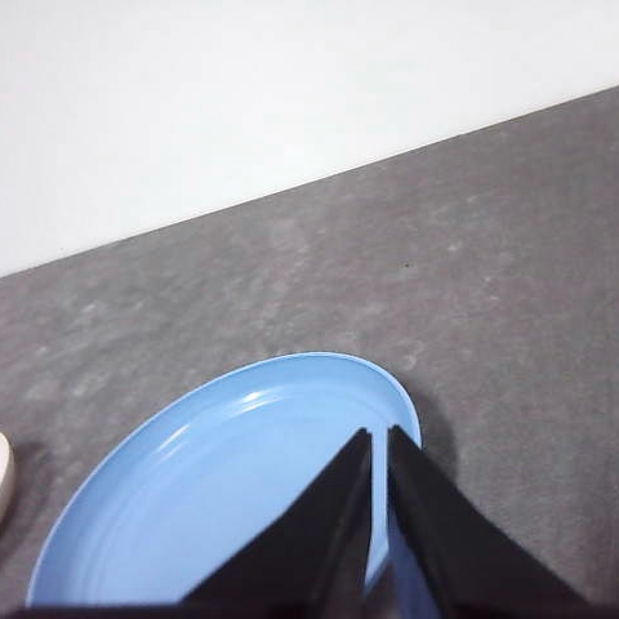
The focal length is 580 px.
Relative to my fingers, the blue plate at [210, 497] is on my left.
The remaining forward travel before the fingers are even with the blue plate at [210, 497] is 15.1 centimeters.
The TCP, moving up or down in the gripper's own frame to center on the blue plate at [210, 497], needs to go 13.6 centimeters down.
